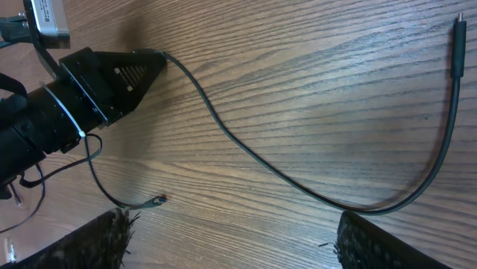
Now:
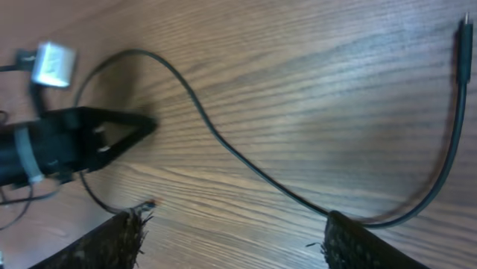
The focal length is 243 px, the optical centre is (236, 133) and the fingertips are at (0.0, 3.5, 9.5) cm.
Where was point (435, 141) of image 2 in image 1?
[432, 132]
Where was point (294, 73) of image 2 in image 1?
[298, 70]
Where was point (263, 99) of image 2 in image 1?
[269, 96]
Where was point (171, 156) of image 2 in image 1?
[180, 152]
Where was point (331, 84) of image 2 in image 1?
[334, 80]
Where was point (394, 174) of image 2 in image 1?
[394, 164]
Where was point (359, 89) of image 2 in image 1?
[361, 84]
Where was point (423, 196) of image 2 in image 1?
[419, 184]
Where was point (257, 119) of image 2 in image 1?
[264, 115]
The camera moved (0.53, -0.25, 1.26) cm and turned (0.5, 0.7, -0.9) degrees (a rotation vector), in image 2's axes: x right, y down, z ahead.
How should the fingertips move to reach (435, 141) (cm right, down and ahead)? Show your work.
Same point in image 1: (432, 132)
Lens distortion: small
Corrected for the turn = (432, 132) rotated by (-0.5, -0.7, 0.9) degrees = (427, 137)
Shift in x = 427 - 435 = -8 px, too small to triangulate
Depth by eye ≈ 16.6 cm
Right of the camera ≈ 13.8 cm
Down from the camera ≈ 0.6 cm
Offset = (right, down, depth) - fingertips = (13.8, 0.6, 16.6) - (0.0, 3.5, 9.5) = (13.8, -2.9, 7.1) cm
Is that point where the fingertips would close? no
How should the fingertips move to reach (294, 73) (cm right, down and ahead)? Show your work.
Same point in image 1: (298, 70)
Lens distortion: small
Corrected for the turn = (298, 70) rotated by (-0.5, -0.7, 0.9) degrees = (296, 73)
Shift in x = 296 - 294 = 2 px, too small to triangulate
Depth by eye ≈ 20.8 cm
Right of the camera = (x - centre x) * depth / focal length = (294 - 236) * 20.8 / 243 = 5.0 cm
Down from the camera = (y - centre y) * depth / focal length = (73 - 133) * 20.8 / 243 = -5.1 cm
Offset = (right, down, depth) - fingertips = (5.0, -5.1, 20.8) - (0.0, 3.5, 9.5) = (5.0, -8.6, 11.3) cm
Is that point where the fingertips would close? no
